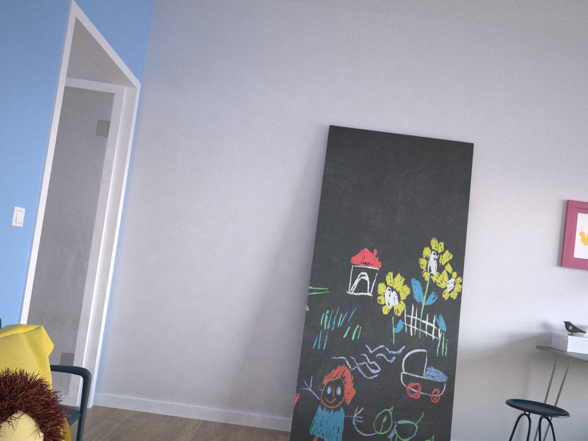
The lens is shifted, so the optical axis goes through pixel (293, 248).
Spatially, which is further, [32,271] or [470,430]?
[470,430]

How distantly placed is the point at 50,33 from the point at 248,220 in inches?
61.6

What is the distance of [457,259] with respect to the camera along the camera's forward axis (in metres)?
3.22

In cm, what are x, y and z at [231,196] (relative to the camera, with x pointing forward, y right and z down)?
(337, -42, -35)

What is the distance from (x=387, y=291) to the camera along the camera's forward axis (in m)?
3.19

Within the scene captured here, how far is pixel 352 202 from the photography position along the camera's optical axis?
328cm

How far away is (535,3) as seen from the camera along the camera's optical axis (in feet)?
9.48

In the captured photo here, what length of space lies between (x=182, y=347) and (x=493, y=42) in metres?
2.90

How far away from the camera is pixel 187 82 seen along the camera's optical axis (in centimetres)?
342

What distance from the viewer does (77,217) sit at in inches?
128

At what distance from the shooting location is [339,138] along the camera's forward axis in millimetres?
3344

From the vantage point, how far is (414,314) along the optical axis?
3168 millimetres

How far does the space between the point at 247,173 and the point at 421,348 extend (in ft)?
5.19

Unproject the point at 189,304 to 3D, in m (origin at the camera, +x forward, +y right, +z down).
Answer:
(3.33, -0.68, 0.36)

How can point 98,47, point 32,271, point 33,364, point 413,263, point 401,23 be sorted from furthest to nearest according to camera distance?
point 401,23
point 413,263
point 98,47
point 32,271
point 33,364

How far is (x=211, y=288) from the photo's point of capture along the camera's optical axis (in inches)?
131

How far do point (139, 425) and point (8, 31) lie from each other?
2.16m

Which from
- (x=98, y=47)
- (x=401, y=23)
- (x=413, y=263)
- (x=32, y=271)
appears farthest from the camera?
(x=401, y=23)

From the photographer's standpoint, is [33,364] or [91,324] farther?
[91,324]

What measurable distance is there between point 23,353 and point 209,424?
7.33ft

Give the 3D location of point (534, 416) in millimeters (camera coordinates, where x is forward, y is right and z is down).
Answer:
(3269, 1545, 1077)

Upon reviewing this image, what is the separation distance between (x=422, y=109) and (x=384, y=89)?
29cm

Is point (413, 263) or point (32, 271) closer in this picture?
point (32, 271)
